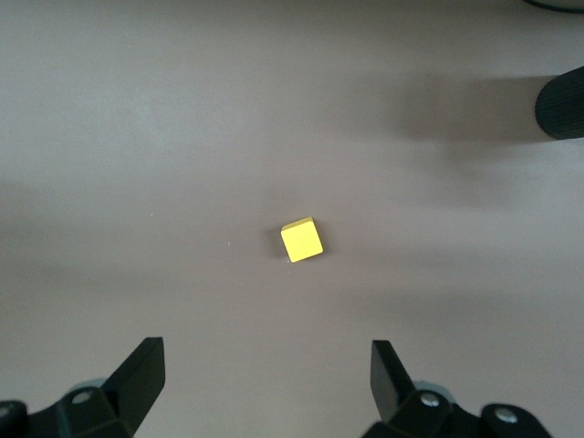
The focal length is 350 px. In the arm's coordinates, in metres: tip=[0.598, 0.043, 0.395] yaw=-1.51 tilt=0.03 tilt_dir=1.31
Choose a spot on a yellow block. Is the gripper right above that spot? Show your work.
Yellow block: at (301, 239)
Going straight down, the gripper lands at: (291, 236)
Gap right in the image ~ 0.015 m
Gap up in the image ~ -0.004 m
Image right, in the arm's axes = (cos(yaw), sin(yaw)) = (cos(-1.51), sin(-1.51)) = (0.061, -0.998)
Image up, in the arm's axes = (-sin(yaw), cos(yaw)) = (0.998, 0.061)
Move = gap right * image right + gap up * image up = 0.015 * (0.061, -0.998) + (-0.004) * (0.998, 0.061) = (-0.003, -0.015) m
New position = tip + move = (0.598, 0.043) + (-0.003, -0.015) = (0.595, 0.028) m
Length of the move = sqrt((-0.003)**2 + (-0.015)**2) = 0.015 m
Lined up (within 0.02 m)? 0.015 < 0.02, so yes
